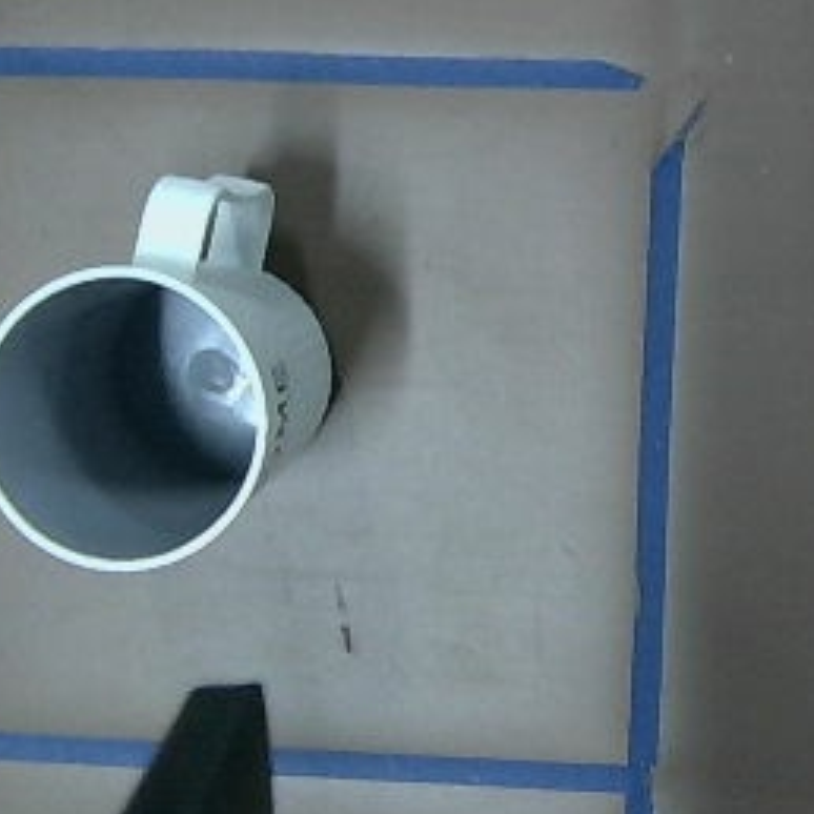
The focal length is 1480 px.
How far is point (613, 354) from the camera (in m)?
0.477
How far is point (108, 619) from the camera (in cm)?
49.3
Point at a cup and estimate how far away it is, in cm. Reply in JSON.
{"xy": [146, 389], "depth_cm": 48.3}
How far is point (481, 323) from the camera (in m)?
0.479
